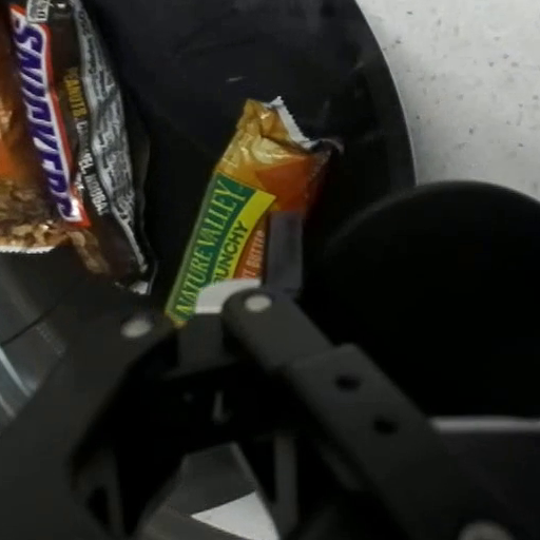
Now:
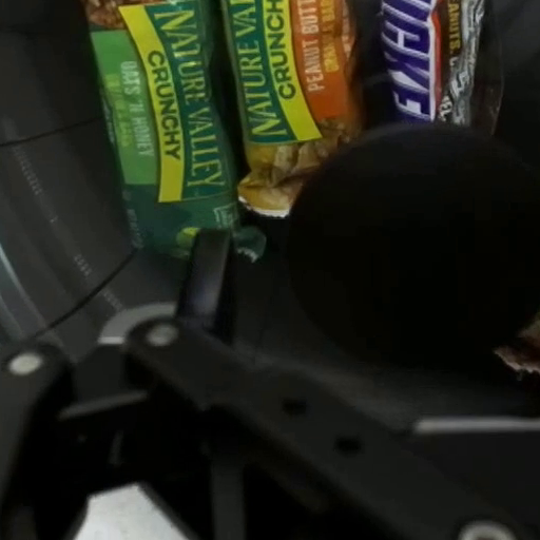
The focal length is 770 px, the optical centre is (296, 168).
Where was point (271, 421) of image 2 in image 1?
on the gripper
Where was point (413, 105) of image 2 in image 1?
[49, 164]
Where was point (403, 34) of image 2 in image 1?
[31, 108]
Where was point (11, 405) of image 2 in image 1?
on the gripper
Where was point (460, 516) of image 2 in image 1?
on the gripper
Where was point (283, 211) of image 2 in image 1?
out of view
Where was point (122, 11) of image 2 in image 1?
out of view
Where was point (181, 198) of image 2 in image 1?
out of view
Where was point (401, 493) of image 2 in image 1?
on the gripper
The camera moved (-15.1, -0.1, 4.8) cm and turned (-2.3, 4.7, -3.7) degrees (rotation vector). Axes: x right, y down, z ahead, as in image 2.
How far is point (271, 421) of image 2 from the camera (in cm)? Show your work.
Same point in image 1: it moves with the camera, so can't triangulate
Estimated depth ≈ 8.7 cm
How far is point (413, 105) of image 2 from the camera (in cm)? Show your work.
Same point in image 1: (49, 164)
Lens distortion: small
Corrected for the turn = (49, 164) rotated by (2.3, -4.7, 3.7) degrees = (-21, 114)
Parallax in x = -21 − 413 = -434 px
Pixels from centre = -21 − 296 = -317 px
Depth = (focal length × move right − pixels from centre × move ahead) / parallax = (770 × (-15.1) − (-317) × 4.8) / (-434) = (-11627 − (-1521.6)) / (-434) = -10105.4 / (-434) = 23.3 cm
